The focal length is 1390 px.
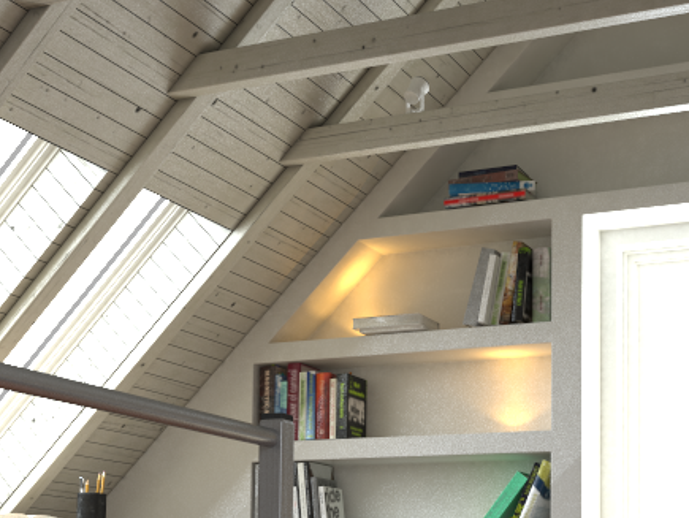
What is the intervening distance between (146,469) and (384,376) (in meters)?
0.89

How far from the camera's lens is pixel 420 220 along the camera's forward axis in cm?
454

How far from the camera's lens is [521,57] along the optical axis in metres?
4.54

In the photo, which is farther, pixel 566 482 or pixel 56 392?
pixel 566 482

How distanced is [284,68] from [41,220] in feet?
2.57

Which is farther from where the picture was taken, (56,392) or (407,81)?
(407,81)

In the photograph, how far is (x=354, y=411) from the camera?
4.58 m

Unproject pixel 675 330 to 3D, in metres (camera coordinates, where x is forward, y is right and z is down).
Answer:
(4.47, 1.05, 0.23)

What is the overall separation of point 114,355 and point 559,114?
5.05 ft

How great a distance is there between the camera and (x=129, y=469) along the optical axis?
4.81 metres

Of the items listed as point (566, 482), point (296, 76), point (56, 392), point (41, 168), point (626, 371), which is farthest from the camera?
point (626, 371)

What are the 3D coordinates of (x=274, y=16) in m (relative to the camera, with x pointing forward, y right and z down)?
(3.68, -0.18, -0.60)

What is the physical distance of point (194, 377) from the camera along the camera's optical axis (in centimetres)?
468

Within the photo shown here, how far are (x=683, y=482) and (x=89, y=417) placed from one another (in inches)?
73.9

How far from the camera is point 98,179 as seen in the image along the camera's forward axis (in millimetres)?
3710

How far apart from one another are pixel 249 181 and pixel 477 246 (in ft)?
2.92

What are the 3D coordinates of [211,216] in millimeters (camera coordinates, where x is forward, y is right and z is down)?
(4140, -387, -119)

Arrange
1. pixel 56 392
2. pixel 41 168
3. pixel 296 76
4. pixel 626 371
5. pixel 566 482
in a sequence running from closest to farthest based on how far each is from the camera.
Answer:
pixel 56 392 → pixel 296 76 → pixel 41 168 → pixel 566 482 → pixel 626 371

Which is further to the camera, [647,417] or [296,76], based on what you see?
[647,417]

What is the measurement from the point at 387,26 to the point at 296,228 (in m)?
1.19

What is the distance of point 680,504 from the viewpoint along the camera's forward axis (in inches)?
170

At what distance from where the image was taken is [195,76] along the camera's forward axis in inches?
143

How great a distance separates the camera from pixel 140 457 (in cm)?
480
